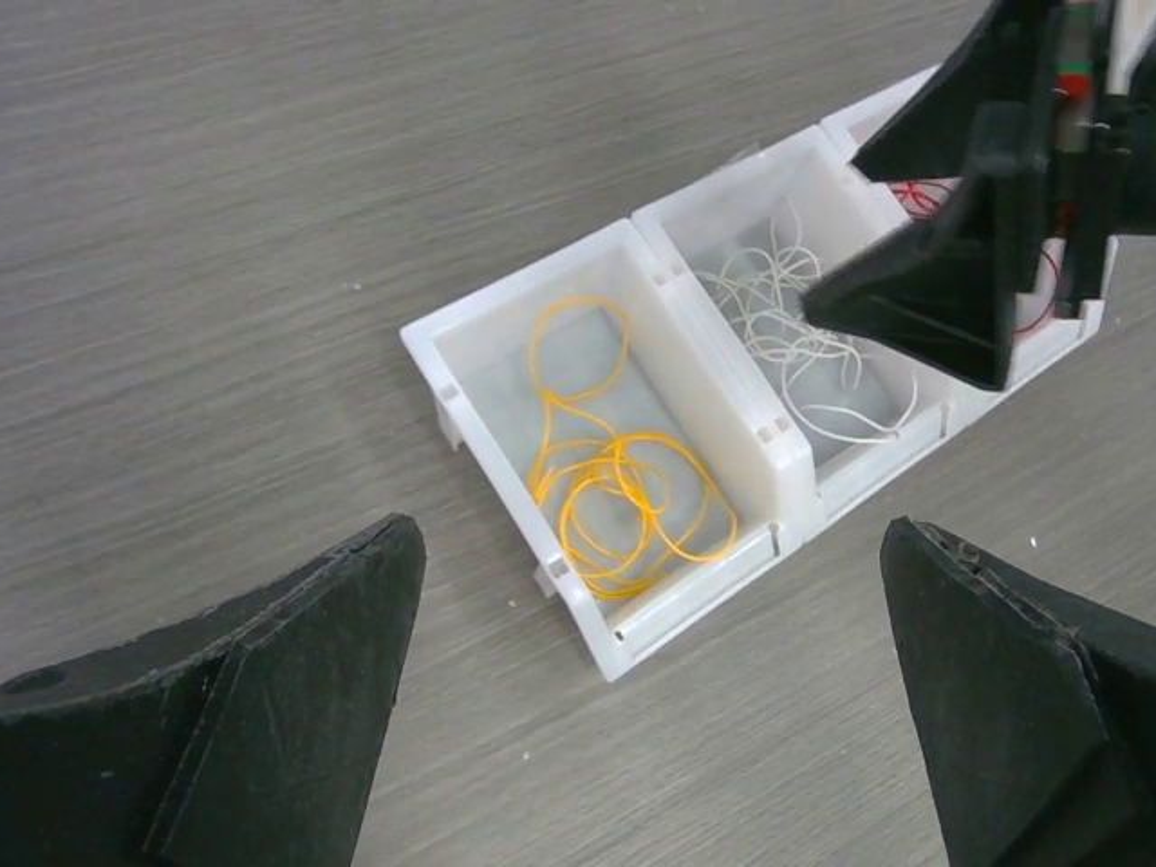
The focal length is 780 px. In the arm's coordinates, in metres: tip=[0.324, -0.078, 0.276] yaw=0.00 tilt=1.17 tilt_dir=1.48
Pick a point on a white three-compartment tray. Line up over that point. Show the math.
White three-compartment tray: pixel (692, 392)
Going straight down, the gripper lands at: (578, 604)
Gap right in the image ~ 0.055 m
Gap up in the image ~ 0.106 m
Image right, in the arm's axes = (cos(yaw), sin(yaw)) = (cos(0.00), sin(0.00)) = (1.000, 0.000)
Image up, in the arm's axes = (-sin(yaw), cos(yaw)) = (0.000, 1.000)
Move = gap right * image right + gap up * image up = 0.055 * (1.000, 0.000) + 0.106 * (0.000, 1.000) = (0.055, 0.106) m
Goal = tip + move = (0.324, -0.078) + (0.055, 0.106) = (0.379, 0.028) m
Distance to move = sqrt(0.055**2 + 0.106**2) = 0.119 m
Lined up before moving (within 0.02 m)? 0.119 >= 0.02, so no
